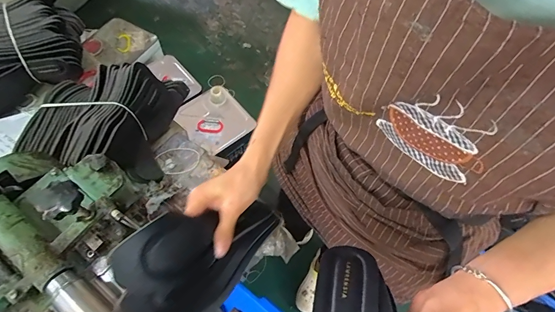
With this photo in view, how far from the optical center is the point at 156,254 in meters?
0.32

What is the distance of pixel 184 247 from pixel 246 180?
0.10 meters

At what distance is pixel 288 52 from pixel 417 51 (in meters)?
0.24

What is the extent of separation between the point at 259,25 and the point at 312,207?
5.066 ft

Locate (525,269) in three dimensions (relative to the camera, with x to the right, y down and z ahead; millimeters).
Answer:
(201, 92, 264)

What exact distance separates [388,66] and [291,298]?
1.16 metres

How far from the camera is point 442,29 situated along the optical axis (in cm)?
15.6

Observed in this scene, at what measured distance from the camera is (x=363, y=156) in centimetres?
40.2

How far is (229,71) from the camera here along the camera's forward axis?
173.3 cm

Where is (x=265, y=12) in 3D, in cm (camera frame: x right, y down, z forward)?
(-6.6, -82.0, 188.6)

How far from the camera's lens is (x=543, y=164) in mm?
192

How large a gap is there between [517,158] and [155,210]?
58.3 centimetres

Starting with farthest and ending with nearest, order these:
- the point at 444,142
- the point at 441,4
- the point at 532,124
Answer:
the point at 444,142, the point at 532,124, the point at 441,4

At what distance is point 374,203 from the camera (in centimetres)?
38.9

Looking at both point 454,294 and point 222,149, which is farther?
point 222,149

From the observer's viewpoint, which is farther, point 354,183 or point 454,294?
point 354,183

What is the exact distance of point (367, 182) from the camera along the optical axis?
39.8 centimetres

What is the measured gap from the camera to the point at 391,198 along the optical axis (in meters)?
0.39

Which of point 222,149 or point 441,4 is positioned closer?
point 441,4

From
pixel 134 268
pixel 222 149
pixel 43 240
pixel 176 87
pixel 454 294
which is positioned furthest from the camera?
pixel 222 149

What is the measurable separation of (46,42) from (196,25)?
1390 millimetres

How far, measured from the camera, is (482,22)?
0.14 metres

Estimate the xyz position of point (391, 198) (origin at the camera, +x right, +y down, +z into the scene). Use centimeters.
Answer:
(13.6, 5.0, 38.9)
